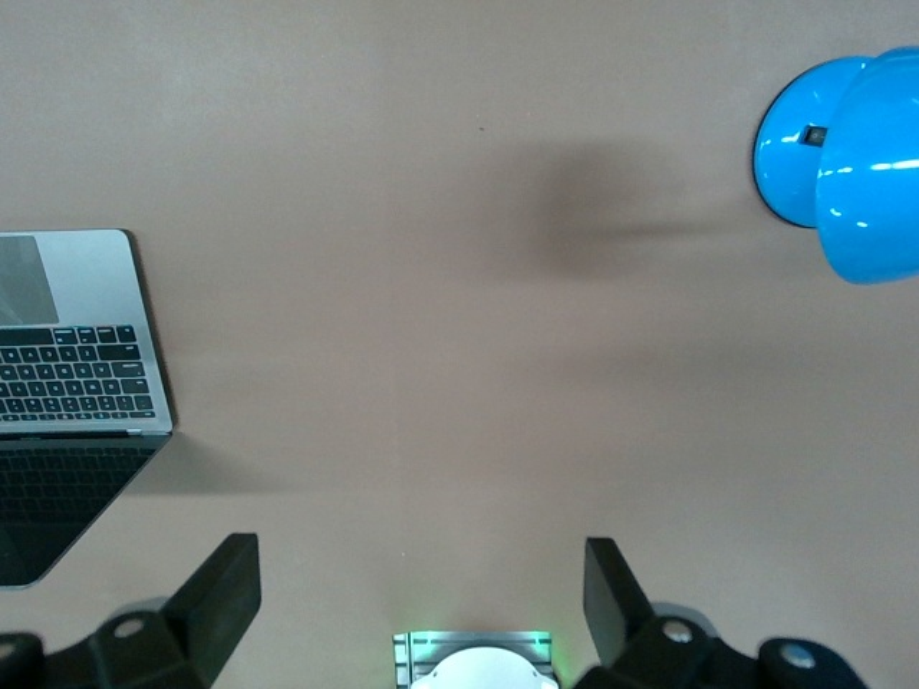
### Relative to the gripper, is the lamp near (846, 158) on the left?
nope

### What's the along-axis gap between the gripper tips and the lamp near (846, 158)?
11 centimeters

